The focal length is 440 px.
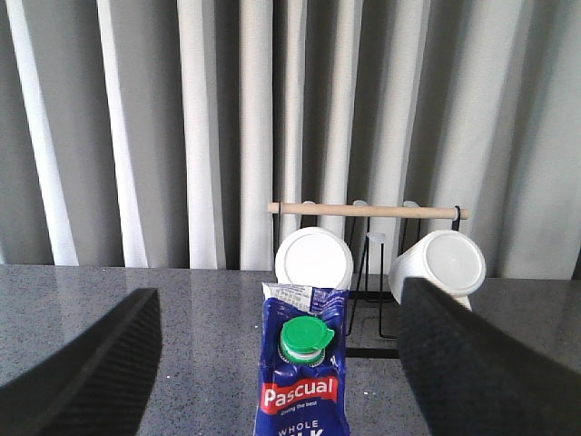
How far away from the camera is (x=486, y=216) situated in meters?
0.731

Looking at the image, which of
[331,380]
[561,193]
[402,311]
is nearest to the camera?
[402,311]

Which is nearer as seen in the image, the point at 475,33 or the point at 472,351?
the point at 472,351

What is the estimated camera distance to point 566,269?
0.745 metres

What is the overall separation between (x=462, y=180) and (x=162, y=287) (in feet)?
1.596

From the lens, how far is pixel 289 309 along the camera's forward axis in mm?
312

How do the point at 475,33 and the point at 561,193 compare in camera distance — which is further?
the point at 561,193

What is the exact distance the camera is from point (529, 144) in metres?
0.693

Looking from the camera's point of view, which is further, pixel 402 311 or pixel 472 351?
pixel 402 311

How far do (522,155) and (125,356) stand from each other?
74.1cm

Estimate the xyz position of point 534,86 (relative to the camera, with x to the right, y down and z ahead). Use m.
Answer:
(0.361, -0.165, 0.666)

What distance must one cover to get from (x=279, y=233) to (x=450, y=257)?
0.261 metres

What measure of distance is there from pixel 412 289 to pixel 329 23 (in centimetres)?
54.4

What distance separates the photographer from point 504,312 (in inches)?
26.15

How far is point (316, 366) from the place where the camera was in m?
0.286

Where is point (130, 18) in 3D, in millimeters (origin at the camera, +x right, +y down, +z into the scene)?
(-210, -234, 586)

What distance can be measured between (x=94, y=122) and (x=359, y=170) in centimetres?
40.3

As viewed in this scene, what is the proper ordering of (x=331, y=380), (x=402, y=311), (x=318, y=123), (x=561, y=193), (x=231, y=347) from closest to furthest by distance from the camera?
(x=402, y=311) → (x=331, y=380) → (x=231, y=347) → (x=318, y=123) → (x=561, y=193)

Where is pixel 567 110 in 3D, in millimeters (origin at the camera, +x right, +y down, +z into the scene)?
(405, -128, 657)

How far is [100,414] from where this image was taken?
77mm

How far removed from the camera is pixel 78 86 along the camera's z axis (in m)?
0.638

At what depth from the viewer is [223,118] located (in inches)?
25.36

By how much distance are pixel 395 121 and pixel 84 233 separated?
511 mm
